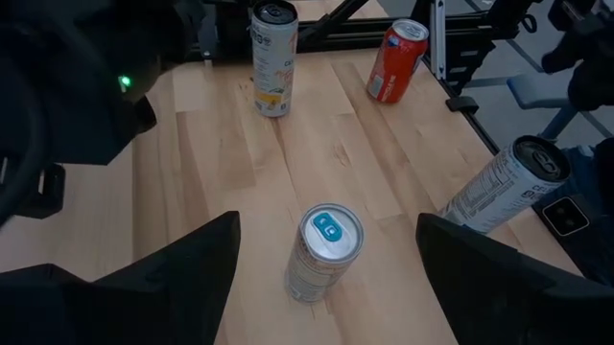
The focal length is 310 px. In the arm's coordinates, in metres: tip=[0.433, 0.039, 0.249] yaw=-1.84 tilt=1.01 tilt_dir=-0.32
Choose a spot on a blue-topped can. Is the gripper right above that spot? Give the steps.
Blue-topped can: pixel (322, 251)
Spot straight below the gripper: below the image
Offset right in the image ≈ 0.009 m
Offset up in the image ≈ 0.047 m
Image right, in the arm's axes = (cos(yaw), sin(yaw)) = (cos(-1.84), sin(-1.84)) = (-0.266, -0.964)
Image up, in the arm's axes = (-sin(yaw), cos(yaw)) = (0.964, -0.266)
Move = offset right * image right + offset up * image up = 0.009 * (-0.266, -0.964) + 0.047 * (0.964, -0.266) = (0.043, -0.021) m
New position = tip + move = (0.433, 0.039) + (0.043, -0.021) = (0.476, 0.018) m
Distance to move = sqrt(0.043^2 + (-0.021)^2) = 0.048 m
Lined up (within 0.02 m)? 0.048 >= 0.02, so no
